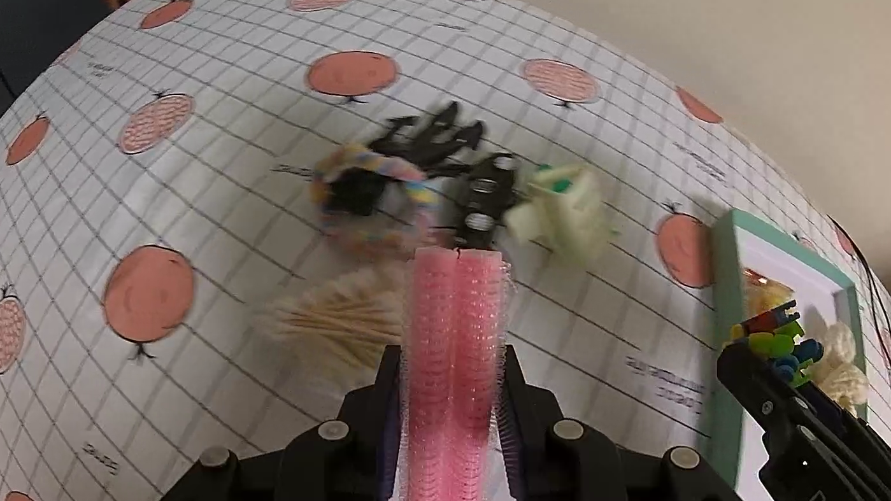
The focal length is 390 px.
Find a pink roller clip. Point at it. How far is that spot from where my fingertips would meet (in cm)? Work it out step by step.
Where the fingertips would meet: at (443, 359), depth: about 13.1 cm
Pink roller clip: at (451, 347), depth: about 9.3 cm
Ahead = object depth - fingertip depth = 9.3 - 13.1 = -3.8 cm
Right of the fingertips: about 0.2 cm
Down from the fingertips: about -1.3 cm
Total distance = sqrt(ahead^2 + right^2 + down^2) = sqrt((-3.8)^2 + 0.2^2 + (-1.3)^2) = 4.0 cm
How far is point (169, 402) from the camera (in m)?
0.156
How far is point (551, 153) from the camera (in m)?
0.263
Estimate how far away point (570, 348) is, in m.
0.202
